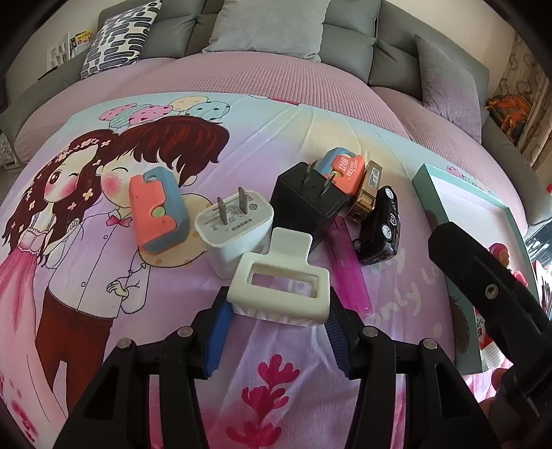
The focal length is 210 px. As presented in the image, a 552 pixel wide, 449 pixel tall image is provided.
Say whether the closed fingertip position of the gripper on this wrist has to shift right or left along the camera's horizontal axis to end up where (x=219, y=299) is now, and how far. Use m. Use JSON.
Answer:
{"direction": "left", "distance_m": 0.028}

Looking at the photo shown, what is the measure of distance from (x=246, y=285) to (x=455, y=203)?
294 millimetres

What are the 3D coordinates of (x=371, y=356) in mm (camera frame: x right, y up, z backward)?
(35, -44, -63)

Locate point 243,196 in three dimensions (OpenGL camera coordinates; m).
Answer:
(-0.016, 0.021, -0.105)

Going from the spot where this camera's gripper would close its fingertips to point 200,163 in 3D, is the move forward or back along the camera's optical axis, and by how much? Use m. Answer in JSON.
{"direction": "forward", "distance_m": 0.045}

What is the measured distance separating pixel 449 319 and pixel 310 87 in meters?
0.45

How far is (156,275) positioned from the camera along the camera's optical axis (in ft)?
0.41

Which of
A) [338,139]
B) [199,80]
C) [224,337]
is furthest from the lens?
[199,80]

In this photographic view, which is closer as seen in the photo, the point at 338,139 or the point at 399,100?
the point at 338,139

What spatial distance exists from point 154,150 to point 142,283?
13.6cm

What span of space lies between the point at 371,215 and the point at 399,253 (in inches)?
1.79

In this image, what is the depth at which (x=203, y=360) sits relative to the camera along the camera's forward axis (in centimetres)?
6.5

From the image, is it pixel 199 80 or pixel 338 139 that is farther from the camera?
pixel 199 80

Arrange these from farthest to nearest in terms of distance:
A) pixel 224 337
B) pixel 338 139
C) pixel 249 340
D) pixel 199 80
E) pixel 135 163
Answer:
pixel 199 80, pixel 338 139, pixel 135 163, pixel 249 340, pixel 224 337

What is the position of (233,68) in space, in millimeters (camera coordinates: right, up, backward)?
(-95, 387, -366)

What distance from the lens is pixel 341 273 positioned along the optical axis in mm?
139

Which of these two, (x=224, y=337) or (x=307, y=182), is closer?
(x=224, y=337)

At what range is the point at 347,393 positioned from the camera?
10.0cm

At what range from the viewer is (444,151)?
36.1 cm

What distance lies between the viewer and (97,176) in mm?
152

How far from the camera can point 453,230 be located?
0.202 ft

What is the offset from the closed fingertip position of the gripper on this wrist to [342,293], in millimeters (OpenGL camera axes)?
(45, -2, -4)

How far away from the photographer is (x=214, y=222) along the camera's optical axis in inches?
4.26

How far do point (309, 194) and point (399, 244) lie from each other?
0.11 meters

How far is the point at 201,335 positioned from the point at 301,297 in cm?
5.0

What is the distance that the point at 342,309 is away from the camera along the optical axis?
9.4 cm

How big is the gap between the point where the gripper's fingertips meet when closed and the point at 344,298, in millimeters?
47
